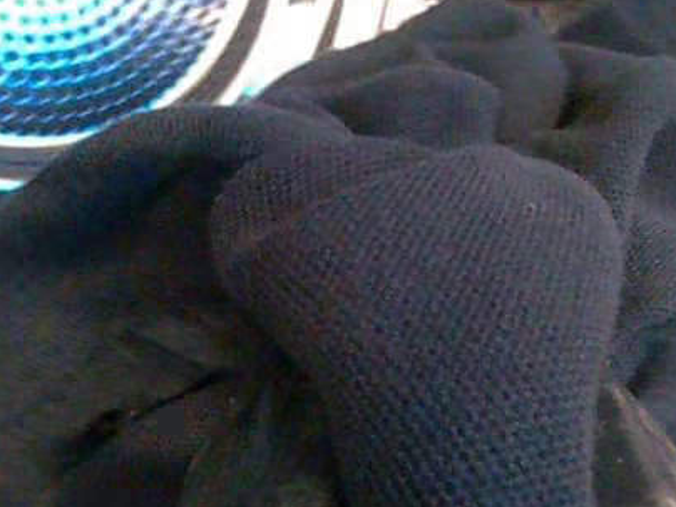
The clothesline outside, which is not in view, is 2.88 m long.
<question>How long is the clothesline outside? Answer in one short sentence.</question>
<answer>The clothesline is 2.88 m long.</answer>
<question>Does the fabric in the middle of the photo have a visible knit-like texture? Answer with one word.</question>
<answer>Yes</answer>
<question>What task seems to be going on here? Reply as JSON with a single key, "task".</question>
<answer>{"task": "handling laundry, perhaps loading or unloading a washing machine or dryer"}</answer>
<question>What's the camera depth reading for the point at <375, 286>? In cm, please.</question>
<answer>~5.8cm.</answer>
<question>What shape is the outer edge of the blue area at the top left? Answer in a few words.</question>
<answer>Curved, like part of a circle.</answer>
<question>Could you estimate how far the spot at <445, 298> is from the camera? In cm, please.</question>
<answer>~5.8cm.</answer>
